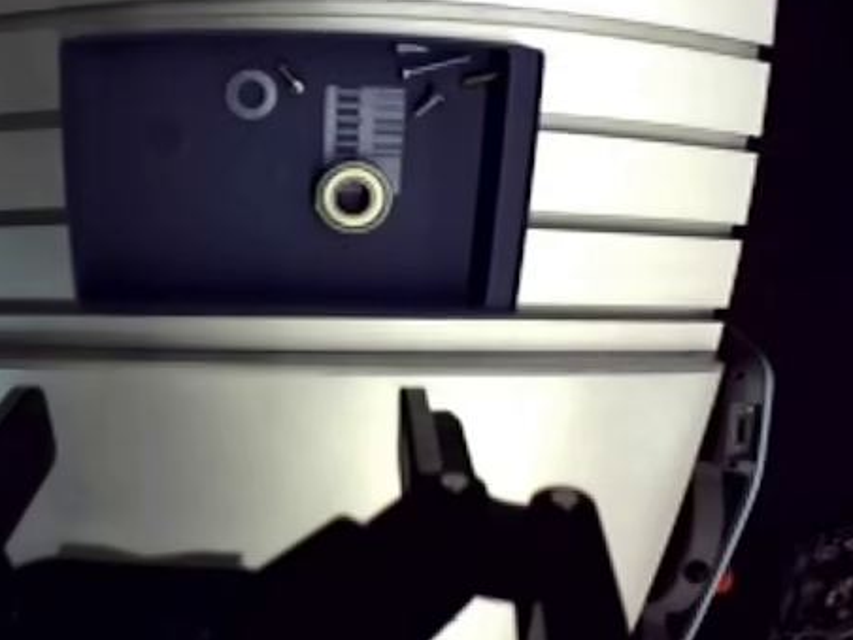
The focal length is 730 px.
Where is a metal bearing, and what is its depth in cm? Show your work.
Pixel: (353, 182)
Endpoints: (316, 198), (391, 198)
Size in pixels = 391 - 316 = 75 px
Real size ≈ 3.4 cm
Distance from the camera = focal length · real size / size in pixels = 730 · 3.4 / 75 = 33.1 cm
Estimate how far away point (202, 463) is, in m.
0.395
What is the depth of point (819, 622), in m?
1.654
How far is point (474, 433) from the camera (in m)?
0.390
